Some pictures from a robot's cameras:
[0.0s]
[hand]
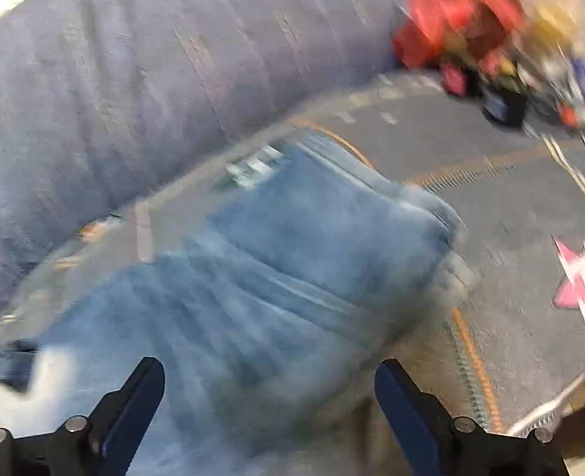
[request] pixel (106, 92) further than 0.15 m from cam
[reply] Yes
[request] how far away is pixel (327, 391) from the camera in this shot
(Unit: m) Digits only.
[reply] 0.160
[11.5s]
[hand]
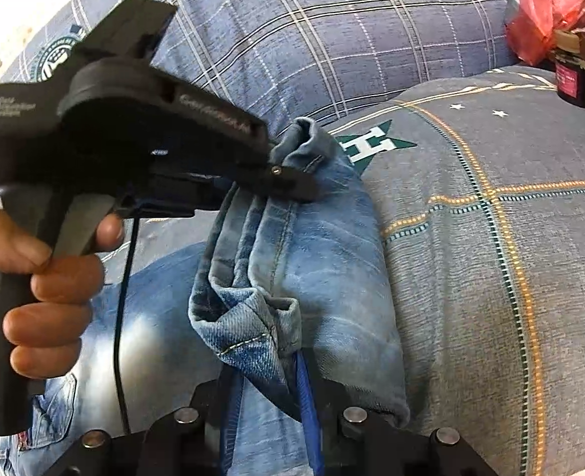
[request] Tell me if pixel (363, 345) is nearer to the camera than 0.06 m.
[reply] No
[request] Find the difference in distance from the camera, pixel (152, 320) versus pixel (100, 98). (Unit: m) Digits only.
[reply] 0.180
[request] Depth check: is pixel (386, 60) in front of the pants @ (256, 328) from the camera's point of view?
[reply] No
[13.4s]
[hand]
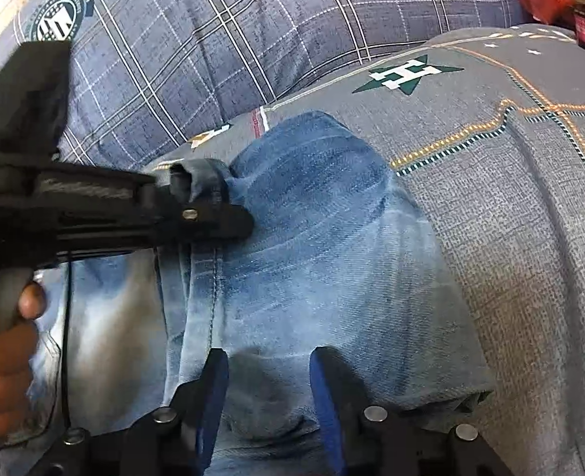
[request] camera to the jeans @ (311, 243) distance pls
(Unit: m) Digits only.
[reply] 0.146
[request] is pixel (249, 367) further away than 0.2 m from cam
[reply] No
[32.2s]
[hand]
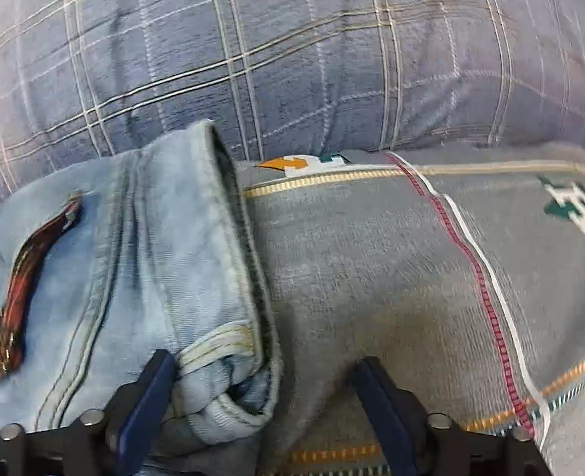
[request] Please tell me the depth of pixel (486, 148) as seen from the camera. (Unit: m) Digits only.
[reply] 0.292
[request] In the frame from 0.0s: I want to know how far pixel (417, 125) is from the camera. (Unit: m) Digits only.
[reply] 0.327
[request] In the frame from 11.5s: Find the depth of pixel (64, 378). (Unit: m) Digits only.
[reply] 0.252
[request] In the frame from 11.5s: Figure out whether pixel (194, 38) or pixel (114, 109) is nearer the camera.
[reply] pixel (114, 109)
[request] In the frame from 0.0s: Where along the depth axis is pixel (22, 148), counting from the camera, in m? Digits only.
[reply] 0.312
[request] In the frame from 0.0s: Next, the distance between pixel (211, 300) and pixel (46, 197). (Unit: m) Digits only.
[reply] 0.363
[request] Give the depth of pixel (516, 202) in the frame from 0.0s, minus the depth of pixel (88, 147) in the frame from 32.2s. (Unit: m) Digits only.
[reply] -0.039
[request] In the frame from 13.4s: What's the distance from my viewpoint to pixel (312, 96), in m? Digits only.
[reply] 0.302
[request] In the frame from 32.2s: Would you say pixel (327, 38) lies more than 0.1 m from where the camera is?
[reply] Yes
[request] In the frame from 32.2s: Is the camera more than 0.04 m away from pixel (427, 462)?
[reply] Yes
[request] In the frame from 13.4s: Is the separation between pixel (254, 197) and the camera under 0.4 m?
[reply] Yes
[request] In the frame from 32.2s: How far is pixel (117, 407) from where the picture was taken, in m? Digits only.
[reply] 0.068
